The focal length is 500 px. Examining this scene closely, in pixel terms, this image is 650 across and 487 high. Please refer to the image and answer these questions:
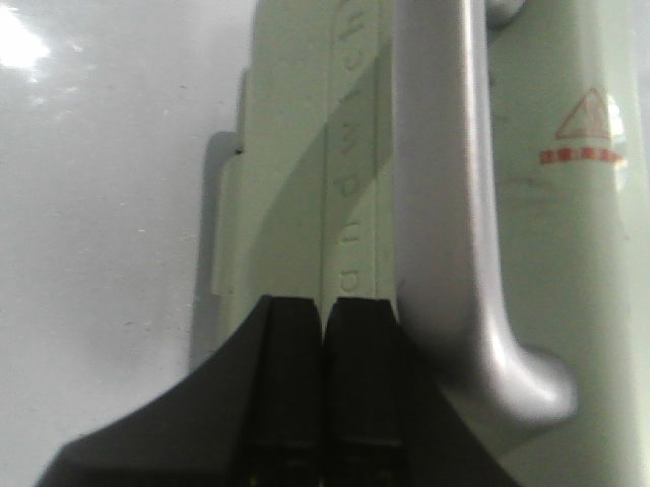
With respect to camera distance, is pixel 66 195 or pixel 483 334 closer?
pixel 483 334

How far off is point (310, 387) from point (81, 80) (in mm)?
287

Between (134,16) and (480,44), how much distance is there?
11.43 inches

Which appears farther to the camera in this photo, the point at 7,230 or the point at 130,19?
the point at 130,19

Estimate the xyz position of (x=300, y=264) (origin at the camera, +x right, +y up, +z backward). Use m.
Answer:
(-0.010, -0.016, -0.184)

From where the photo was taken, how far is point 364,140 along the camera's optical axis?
166 mm

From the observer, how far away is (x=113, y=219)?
30.0 cm

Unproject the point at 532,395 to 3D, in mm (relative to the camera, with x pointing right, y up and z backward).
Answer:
(40, -34, -97)

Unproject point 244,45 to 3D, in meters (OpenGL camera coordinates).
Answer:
(-0.060, 0.129, -0.367)

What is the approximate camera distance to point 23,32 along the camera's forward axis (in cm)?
29.2

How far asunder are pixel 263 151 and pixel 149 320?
14.1 centimetres

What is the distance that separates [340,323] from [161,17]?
30.4 cm

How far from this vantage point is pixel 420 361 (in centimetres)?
9.3

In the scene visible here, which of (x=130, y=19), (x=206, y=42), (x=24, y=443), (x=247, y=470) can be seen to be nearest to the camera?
(x=247, y=470)

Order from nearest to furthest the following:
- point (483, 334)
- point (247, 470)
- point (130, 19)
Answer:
point (247, 470)
point (483, 334)
point (130, 19)

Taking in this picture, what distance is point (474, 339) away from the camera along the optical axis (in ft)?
0.310

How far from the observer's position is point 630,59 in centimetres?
13.8

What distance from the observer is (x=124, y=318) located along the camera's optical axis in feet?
0.965

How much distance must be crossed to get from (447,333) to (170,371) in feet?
0.809

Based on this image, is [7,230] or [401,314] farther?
[7,230]

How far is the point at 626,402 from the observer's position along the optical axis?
10.9cm

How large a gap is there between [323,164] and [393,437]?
12.4 cm

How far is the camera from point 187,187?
0.326m
